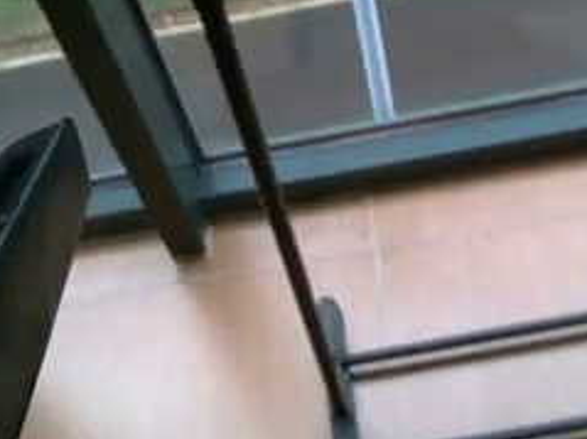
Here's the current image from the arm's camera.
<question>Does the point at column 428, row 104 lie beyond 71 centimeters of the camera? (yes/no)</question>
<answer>yes</answer>
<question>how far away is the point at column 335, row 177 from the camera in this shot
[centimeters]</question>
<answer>I'd estimate 149.4 centimeters.</answer>
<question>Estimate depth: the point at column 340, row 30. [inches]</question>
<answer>The camera is 53.6 inches from the point at column 340, row 30.</answer>
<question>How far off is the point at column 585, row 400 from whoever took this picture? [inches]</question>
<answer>45.3 inches from the camera.</answer>
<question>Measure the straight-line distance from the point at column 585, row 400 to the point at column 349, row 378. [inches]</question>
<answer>Approximately 13.8 inches.</answer>
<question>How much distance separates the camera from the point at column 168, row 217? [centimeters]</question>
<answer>I'd estimate 143.3 centimeters.</answer>
